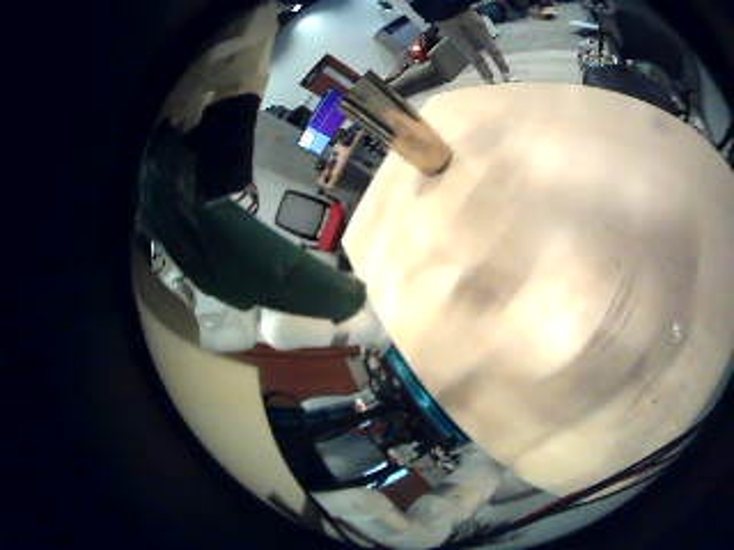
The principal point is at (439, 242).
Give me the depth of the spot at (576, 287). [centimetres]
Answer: about 19.7 centimeters
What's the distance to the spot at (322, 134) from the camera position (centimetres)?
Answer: about 142.3 centimeters
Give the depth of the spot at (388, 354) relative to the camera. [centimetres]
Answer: about 42.8 centimeters
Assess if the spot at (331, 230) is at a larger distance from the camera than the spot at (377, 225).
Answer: yes
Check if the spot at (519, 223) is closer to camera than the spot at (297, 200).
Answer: yes
